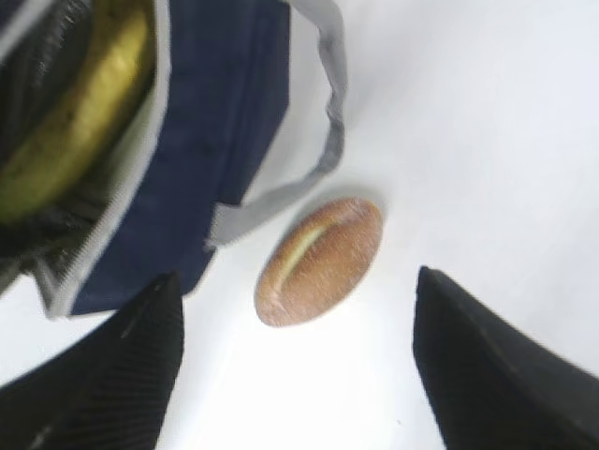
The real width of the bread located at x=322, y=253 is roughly 58 mm.
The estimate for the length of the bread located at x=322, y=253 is 117 mm.
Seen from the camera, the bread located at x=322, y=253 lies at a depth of 306 mm.
